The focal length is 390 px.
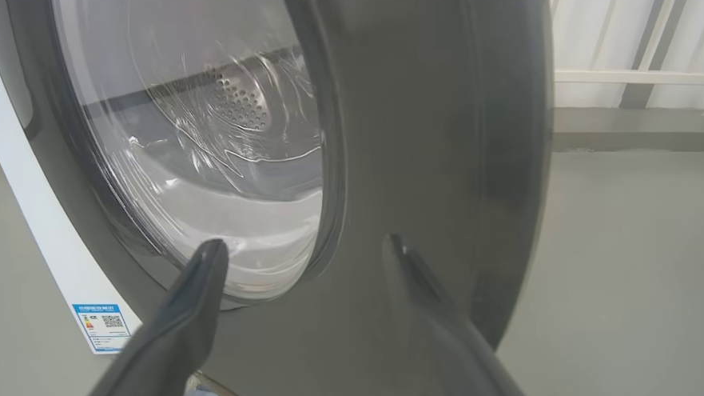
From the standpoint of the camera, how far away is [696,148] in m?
1.35

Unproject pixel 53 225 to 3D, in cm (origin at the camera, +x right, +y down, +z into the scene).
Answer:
(-35.3, 3.4, 44.0)

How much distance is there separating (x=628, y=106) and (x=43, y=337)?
6.125 ft

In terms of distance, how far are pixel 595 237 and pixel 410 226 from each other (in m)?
0.95

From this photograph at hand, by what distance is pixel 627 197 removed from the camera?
3.560 ft

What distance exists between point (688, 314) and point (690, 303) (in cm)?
3.7

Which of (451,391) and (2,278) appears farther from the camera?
(2,278)

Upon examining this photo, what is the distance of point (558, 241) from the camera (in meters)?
0.91

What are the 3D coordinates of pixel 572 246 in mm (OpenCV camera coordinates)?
(475, 105, 896)

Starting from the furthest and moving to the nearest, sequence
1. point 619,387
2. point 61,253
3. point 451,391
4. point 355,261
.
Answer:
point 619,387 > point 61,253 > point 355,261 > point 451,391

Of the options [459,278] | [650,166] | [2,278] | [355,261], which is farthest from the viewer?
[650,166]

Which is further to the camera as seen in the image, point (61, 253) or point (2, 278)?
point (2, 278)

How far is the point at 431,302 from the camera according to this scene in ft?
0.28

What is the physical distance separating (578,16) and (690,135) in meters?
0.55

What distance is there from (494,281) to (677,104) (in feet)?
5.90

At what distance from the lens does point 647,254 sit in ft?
2.88

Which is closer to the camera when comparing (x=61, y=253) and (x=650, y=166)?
(x=61, y=253)

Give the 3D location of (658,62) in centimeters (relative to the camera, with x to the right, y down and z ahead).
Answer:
(101.3, -45.0, 134.0)

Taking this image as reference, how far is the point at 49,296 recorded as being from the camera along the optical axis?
2.227 feet

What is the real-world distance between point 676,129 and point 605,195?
534mm

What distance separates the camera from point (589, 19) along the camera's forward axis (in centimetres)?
123.8

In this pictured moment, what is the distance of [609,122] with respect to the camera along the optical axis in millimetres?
1387

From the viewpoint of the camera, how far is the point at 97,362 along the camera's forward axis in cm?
57.6
